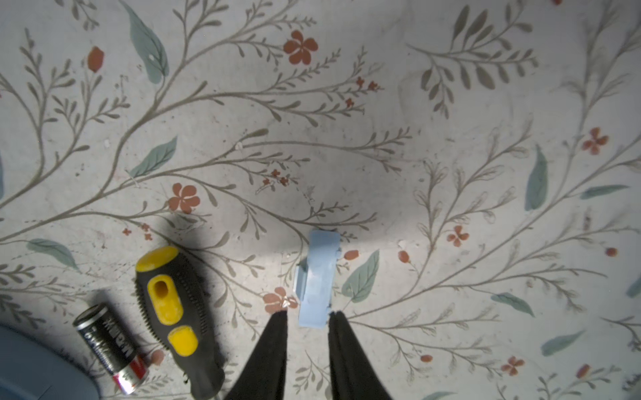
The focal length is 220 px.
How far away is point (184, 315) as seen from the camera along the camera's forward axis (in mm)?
106

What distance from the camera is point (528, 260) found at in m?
0.138

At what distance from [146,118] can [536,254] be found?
23.0cm

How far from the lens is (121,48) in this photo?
0.335 feet

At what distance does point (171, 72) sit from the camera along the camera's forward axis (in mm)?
105

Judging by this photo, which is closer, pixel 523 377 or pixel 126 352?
pixel 126 352

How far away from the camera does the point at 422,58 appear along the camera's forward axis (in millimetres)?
111

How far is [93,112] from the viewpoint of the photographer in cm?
10.7

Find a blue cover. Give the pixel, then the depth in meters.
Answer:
(317, 280), 0.131 meters

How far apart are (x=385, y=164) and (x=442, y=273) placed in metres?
0.073

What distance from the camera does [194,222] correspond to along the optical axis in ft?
0.395

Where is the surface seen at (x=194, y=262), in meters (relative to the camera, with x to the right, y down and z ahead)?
(-0.065, 0.035, 0.125)

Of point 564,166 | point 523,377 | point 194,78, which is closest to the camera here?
point 194,78

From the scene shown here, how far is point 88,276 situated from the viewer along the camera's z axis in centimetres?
12.3

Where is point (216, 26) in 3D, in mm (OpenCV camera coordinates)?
(-43, -72, 103)

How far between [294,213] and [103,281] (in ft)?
0.366

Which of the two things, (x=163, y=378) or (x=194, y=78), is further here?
(x=163, y=378)

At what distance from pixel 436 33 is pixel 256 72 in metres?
0.089
